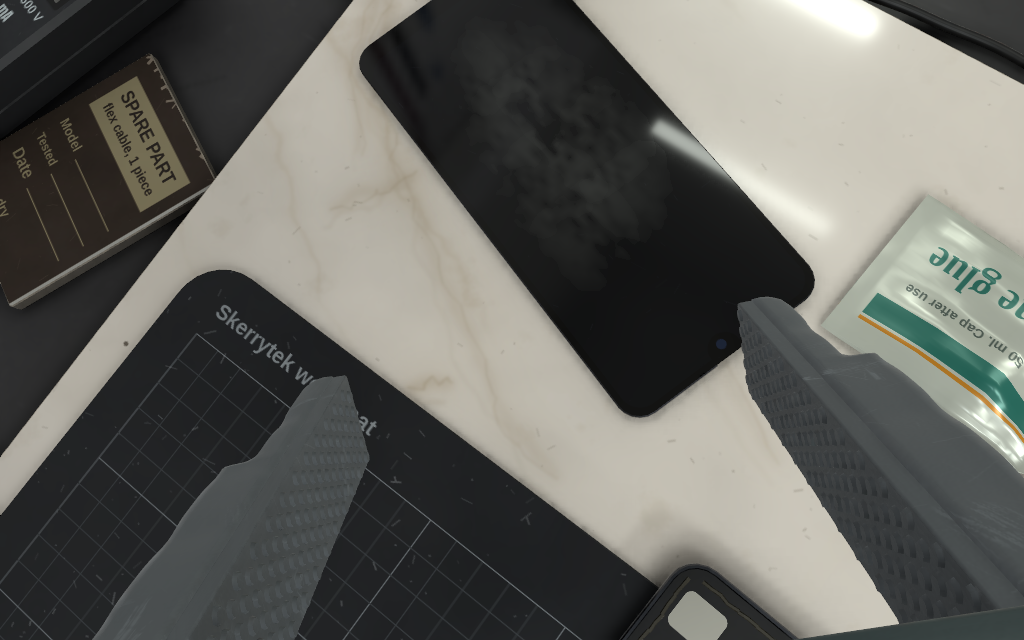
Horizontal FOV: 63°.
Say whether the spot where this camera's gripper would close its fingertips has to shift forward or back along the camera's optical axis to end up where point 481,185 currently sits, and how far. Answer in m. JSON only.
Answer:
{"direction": "forward", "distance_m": 0.064}

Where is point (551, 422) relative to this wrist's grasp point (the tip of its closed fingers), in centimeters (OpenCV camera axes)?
(0.3, 1.6, 4.6)

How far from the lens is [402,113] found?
0.922ft

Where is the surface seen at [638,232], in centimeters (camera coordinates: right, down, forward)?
(4.0, -2.8, 26.1)

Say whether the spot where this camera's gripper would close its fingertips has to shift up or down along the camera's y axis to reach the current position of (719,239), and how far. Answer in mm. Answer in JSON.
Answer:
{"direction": "up", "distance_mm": 41}

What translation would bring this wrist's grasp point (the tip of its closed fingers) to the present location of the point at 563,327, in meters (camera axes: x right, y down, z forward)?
(0.007, -0.013, 0.050)

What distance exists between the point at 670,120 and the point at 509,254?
6.8 cm

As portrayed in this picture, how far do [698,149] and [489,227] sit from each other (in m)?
0.071

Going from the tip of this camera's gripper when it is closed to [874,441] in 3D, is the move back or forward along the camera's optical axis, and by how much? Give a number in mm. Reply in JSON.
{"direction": "back", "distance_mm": 82}

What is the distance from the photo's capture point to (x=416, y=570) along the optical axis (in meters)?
0.247

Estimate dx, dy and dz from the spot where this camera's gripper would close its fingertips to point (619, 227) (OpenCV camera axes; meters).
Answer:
(0.025, -0.045, 0.055)

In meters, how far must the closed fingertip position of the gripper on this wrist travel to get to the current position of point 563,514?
0.058

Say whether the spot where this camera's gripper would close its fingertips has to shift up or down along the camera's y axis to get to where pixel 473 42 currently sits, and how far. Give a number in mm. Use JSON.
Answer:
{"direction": "up", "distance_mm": 111}

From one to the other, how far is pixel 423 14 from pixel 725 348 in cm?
15.4

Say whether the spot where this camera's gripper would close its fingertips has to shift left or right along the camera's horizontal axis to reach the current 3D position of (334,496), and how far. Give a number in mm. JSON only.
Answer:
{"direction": "left", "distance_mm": 47}

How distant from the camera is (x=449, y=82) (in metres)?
0.281

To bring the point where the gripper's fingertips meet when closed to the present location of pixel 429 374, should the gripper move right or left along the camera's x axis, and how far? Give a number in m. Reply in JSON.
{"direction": "left", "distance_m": 0.035}

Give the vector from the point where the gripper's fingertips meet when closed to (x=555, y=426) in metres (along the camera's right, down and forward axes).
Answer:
(0.005, 0.017, 0.046)

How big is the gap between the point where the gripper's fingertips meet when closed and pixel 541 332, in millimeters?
54

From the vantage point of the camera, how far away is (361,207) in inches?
10.94
